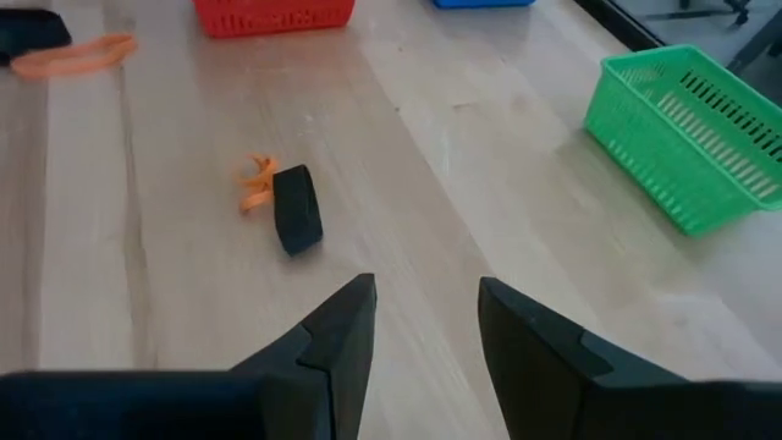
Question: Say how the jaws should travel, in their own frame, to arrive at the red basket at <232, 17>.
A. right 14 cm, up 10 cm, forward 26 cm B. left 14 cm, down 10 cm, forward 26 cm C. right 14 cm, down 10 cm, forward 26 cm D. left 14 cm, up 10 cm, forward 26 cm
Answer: D

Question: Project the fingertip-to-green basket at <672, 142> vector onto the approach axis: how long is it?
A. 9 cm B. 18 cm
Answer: B

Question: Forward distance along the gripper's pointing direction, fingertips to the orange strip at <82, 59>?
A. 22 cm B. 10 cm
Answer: A

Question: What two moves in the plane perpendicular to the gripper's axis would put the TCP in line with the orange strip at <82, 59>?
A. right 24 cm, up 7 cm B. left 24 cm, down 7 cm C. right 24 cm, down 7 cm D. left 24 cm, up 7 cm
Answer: D

